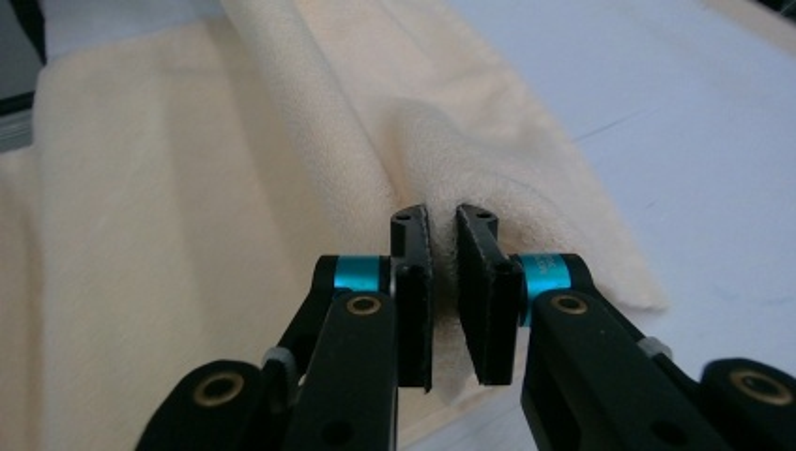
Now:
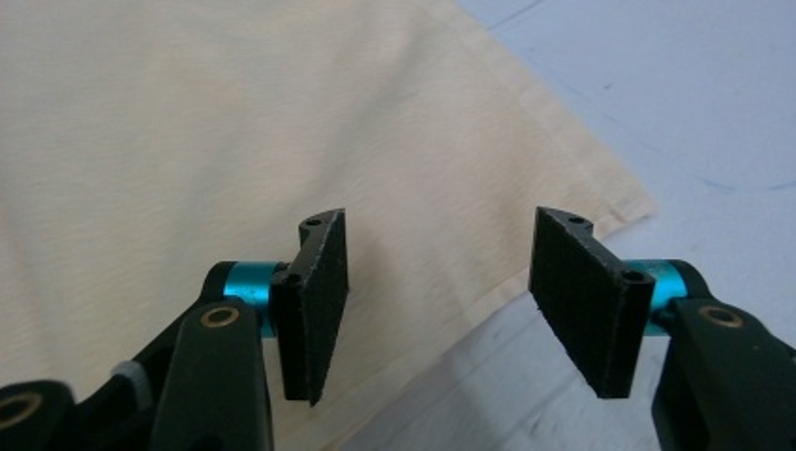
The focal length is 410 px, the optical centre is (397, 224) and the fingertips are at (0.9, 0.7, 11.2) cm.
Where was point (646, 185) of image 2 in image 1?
[669, 284]
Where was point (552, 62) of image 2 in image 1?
[613, 176]
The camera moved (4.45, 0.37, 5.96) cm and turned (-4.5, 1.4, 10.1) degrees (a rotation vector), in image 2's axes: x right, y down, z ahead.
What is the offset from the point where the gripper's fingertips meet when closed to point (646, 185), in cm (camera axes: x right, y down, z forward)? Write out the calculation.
In image 1: (669, 284)
Lens distortion: small
With the camera's turn undone = (669, 284) rotated by (4.5, -1.4, -10.1) degrees = (657, 204)
Disparity in y = 204 - 185 = 19 px
Pixels from centre = 204 - 224 = -20 px
Depth = (focal length * move down - pixels from centre * move ahead) / disparity = (410 * 0.37 - (-20) * 5.96) / 19 = (151.7 - (-119.2)) / 19 = 270.9 / 19 = 14.3 cm
Right of the camera = (x - centre x) * depth / focal length = (646 - 397) * 14.3 / 410 = 8.7 cm
Down from the camera = (y - centre y) * depth / focal length = (185 - 224) * 14.3 / 410 = -1.4 cm
From the fingertips = (right, down, depth) - fingertips = (8.7, -1.4, 14.3) - (0.9, 0.7, 11.2) = (7.8, -2.1, 3.1) cm
Between the fingers? no
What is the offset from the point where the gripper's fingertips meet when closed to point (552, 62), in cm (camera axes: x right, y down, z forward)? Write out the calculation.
In image 1: (613, 176)
Lens distortion: small
With the camera's turn undone = (613, 176) rotated by (4.5, -1.4, -10.1) degrees = (589, 107)
Disparity in y = 107 - 62 = 45 px
Pixels from centre = 107 - 224 = -117 px
Depth = (focal length * move down - pixels from centre * move ahead) / disparity = (410 * 0.37 - (-117) * 5.96) / 45 = (151.7 - (-697.32)) / 45 = 849.02 / 45 = 18.9 cm
Right of the camera = (x - centre x) * depth / focal length = (552 - 397) * 18.9 / 410 = 7.1 cm
Down from the camera = (y - centre y) * depth / focal length = (62 - 224) * 18.9 / 410 = -7.5 cm
From the fingertips = (right, down, depth) - fingertips = (7.1, -7.5, 18.9) - (0.9, 0.7, 11.2) = (6.2, -8.2, 7.7) cm
Between the fingers? no
